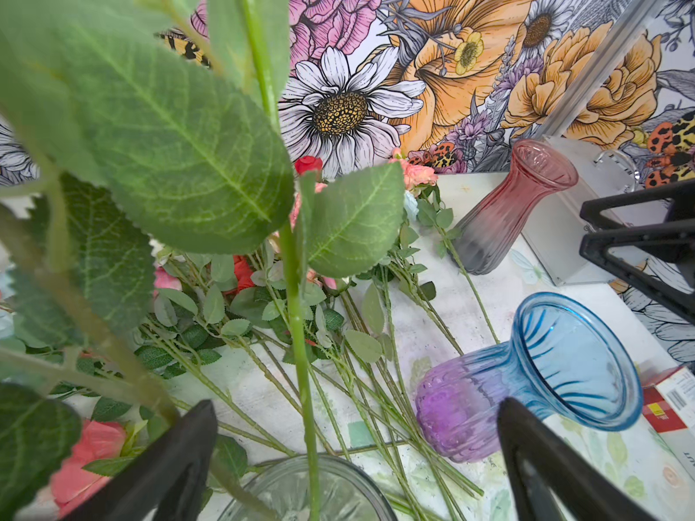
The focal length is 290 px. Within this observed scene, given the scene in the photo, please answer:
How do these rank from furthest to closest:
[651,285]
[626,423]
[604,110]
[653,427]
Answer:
[604,110]
[653,427]
[626,423]
[651,285]

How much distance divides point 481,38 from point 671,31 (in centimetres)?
37.4

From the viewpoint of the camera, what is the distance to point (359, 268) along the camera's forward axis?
112 mm

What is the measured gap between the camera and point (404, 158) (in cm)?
66.8

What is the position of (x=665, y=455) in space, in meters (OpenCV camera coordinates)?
(0.471, 0.270, 0.417)

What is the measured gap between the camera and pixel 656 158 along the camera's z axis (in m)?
0.558

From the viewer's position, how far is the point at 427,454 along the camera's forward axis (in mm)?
354

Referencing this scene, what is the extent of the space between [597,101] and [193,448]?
922mm

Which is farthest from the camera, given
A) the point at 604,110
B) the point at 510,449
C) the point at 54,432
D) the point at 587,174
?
the point at 604,110

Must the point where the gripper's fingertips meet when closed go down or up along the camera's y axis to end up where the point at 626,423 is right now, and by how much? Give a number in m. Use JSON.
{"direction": "down", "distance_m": 0.057}

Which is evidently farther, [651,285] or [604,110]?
[604,110]

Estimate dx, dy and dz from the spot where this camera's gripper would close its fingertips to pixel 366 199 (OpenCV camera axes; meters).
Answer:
(0.003, -0.069, 0.012)

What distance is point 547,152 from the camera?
419 millimetres

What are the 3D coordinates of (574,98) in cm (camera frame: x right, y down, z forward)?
(54.5, -36.3, 66.4)

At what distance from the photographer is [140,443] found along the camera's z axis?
11.93 inches

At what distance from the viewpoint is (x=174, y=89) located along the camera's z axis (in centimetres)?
6.1

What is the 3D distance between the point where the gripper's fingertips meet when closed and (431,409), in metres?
0.291

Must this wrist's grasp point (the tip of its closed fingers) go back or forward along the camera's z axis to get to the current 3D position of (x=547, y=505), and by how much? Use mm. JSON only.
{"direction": "back", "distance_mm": 17}

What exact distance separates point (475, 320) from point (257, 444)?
36.6 centimetres

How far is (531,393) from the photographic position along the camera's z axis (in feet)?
0.708

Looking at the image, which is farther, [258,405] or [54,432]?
[258,405]

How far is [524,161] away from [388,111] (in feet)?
0.905

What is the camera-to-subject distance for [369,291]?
419 mm

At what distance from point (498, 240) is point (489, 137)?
35.7cm

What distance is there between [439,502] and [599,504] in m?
0.353

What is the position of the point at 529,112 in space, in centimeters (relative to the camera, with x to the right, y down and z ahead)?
(44.5, -33.8, 68.1)

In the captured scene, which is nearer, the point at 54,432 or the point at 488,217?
the point at 54,432
